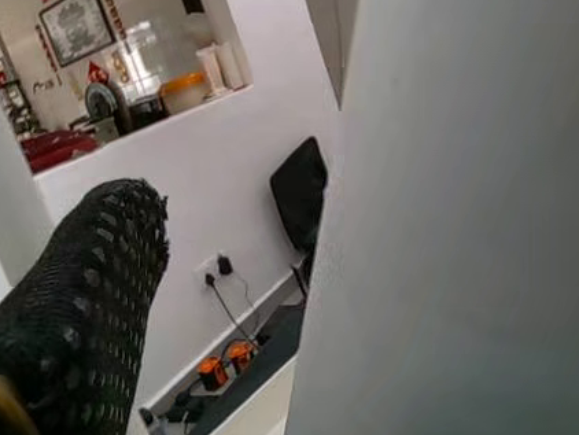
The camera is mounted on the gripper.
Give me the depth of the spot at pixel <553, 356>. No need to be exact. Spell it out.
Six centimetres.

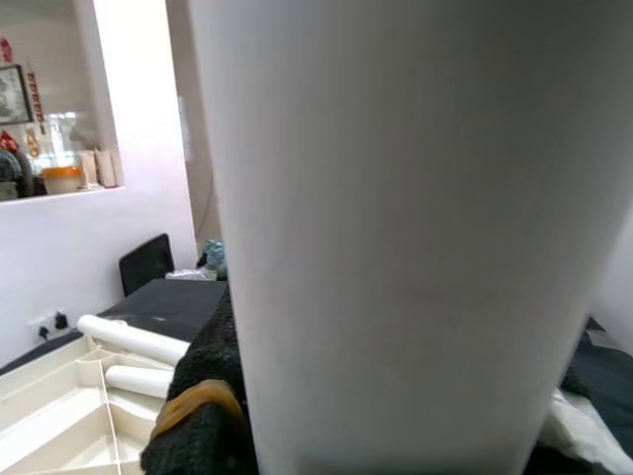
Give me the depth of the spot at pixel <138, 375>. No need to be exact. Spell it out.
Forty-two centimetres.

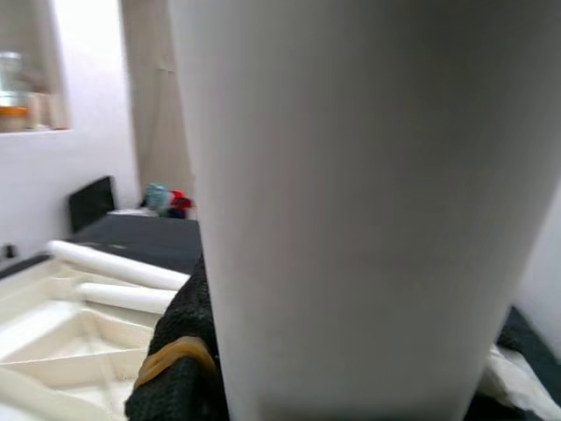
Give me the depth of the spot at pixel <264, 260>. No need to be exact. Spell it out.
Six centimetres.

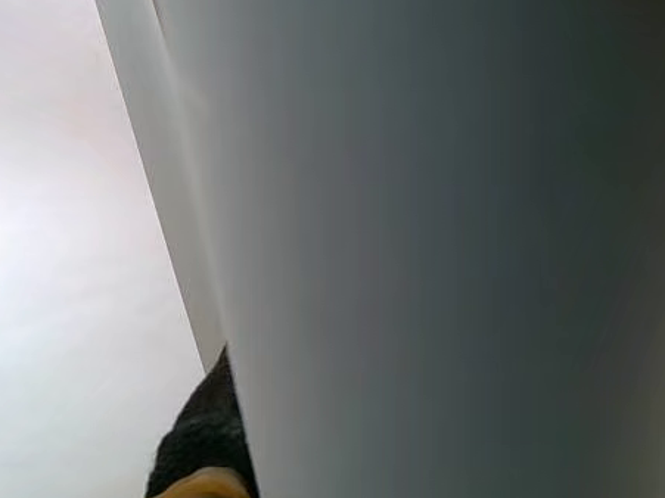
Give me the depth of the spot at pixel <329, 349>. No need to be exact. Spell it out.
Six centimetres.

